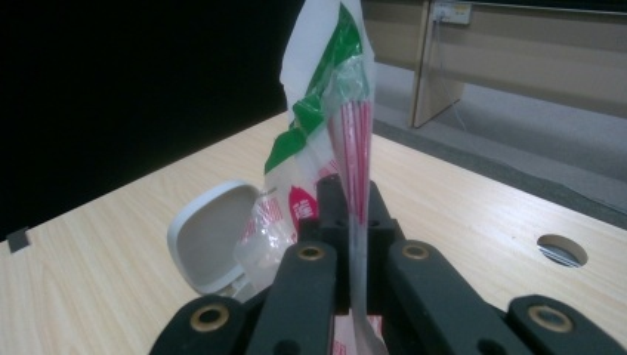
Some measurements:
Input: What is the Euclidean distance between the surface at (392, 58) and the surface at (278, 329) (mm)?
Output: Around 2011 millimetres
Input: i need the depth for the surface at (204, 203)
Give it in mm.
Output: Around 204 millimetres
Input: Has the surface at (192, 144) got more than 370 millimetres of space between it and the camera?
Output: Yes
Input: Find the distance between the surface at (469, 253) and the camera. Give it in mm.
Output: Around 384 millimetres
